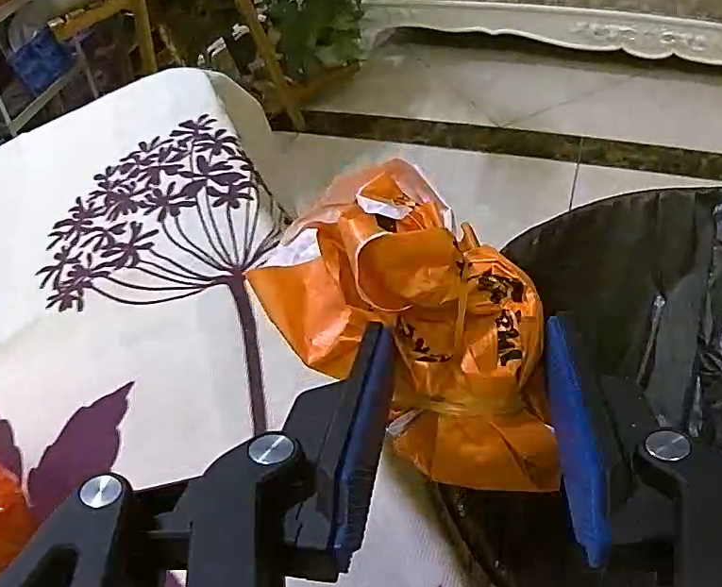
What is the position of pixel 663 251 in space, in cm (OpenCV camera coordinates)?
(17.4, -2.0, 30.3)

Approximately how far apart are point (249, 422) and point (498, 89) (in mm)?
1359

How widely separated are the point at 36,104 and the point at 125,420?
4.375 feet

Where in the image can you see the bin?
[697,317]

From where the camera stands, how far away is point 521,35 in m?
1.340

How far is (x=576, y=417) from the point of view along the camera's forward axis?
8.8 cm

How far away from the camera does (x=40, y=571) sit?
0.062 metres

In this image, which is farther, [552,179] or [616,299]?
[552,179]

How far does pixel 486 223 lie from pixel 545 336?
3.252 ft

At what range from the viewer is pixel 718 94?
3.896 ft

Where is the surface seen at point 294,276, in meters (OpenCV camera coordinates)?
(-0.015, -0.003, 0.128)

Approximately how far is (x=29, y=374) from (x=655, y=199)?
1.076 ft

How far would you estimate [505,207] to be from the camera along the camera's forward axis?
1.099 metres

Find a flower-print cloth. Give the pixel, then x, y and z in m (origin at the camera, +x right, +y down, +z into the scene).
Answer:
(18, 279), at (-0.160, 0.001, 0.235)

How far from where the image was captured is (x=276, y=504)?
0.078m

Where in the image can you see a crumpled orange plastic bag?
(433,308)

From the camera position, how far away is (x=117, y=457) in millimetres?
170

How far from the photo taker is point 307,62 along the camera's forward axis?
4.228 ft

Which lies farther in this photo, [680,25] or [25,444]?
[680,25]

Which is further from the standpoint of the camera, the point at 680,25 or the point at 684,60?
the point at 684,60
